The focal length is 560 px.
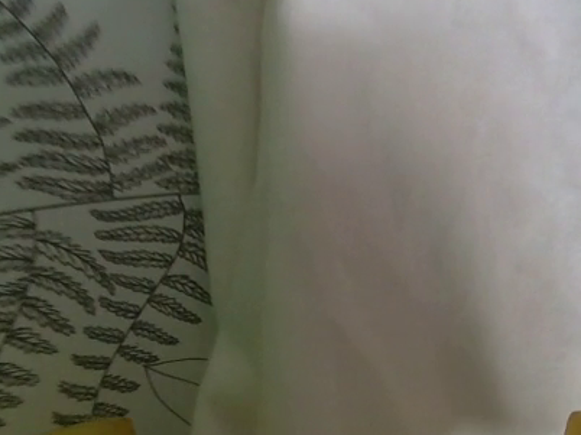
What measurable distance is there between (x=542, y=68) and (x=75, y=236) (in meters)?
0.107

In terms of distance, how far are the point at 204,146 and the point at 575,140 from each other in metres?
0.086

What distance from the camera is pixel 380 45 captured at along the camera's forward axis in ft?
0.380

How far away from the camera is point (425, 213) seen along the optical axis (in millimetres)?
115

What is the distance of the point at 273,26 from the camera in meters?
0.111

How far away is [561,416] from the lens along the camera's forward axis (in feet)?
0.383

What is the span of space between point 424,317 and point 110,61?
0.077m

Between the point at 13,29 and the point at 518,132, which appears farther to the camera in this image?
the point at 518,132

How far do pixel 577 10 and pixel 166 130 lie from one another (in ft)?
0.325

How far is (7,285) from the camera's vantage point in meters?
0.098

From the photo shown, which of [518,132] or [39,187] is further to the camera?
[518,132]

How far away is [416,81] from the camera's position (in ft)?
0.386

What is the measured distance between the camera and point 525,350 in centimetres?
11.7

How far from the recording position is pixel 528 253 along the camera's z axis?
0.397 feet

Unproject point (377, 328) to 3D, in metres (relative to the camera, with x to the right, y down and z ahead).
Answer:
(0.017, 0.022, 0.108)

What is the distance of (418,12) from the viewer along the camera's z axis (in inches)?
4.68

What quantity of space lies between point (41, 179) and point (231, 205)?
1.31 inches

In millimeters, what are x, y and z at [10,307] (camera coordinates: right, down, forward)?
(-47, 15, 98)

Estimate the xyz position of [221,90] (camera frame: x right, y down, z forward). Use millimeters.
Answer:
(-13, -25, 112)

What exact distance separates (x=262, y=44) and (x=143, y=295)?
54 millimetres
